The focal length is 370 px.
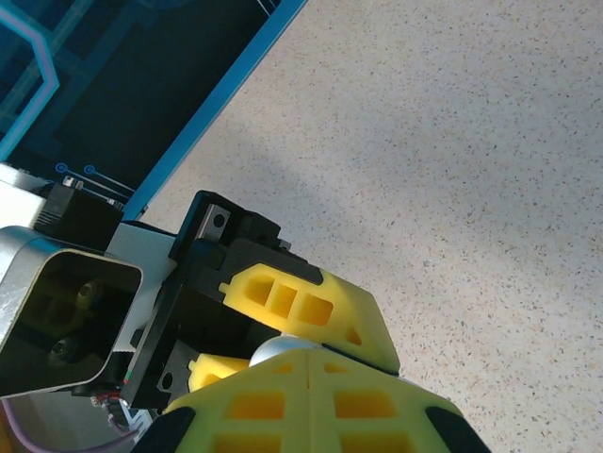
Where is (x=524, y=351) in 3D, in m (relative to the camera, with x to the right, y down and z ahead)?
(0.207, 0.113, 0.342)

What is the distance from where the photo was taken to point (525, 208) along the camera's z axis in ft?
1.246

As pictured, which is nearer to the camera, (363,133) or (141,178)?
(363,133)

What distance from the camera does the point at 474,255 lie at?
38.9 centimetres

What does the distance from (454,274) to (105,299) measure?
1.171ft

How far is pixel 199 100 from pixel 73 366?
2.226ft

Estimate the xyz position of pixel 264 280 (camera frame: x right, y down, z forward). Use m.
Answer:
(-0.014, 0.019, 0.137)

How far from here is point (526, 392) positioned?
331 millimetres

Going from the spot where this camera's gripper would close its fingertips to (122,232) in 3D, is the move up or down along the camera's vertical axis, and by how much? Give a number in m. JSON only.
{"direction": "up", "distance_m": 0.034}

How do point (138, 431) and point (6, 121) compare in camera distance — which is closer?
point (138, 431)

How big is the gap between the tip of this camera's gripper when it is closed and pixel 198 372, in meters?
0.056

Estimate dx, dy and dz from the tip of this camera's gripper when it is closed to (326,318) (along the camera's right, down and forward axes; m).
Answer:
(0.007, -0.004, 0.033)

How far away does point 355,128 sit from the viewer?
0.512 meters

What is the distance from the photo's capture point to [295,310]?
0.127 metres

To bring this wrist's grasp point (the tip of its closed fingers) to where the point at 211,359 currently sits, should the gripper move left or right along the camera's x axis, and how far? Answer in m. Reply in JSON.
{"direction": "left", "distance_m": 0.034}

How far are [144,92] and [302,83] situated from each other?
0.921 feet

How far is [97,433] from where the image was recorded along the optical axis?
1.874ft

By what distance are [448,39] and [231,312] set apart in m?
0.489

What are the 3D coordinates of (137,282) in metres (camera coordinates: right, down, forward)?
(-0.057, 0.018, 0.126)

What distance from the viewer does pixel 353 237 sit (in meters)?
0.462

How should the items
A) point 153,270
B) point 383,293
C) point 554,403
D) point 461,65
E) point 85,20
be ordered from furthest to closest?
point 85,20
point 461,65
point 383,293
point 554,403
point 153,270

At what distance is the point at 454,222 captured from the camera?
40.9 cm

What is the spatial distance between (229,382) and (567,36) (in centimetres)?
52.8

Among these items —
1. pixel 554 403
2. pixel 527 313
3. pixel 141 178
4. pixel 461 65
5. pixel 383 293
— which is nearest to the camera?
pixel 554 403

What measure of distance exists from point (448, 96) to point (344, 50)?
19.6 cm

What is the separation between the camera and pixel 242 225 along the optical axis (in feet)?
0.569

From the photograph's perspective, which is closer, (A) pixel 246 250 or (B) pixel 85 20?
(A) pixel 246 250
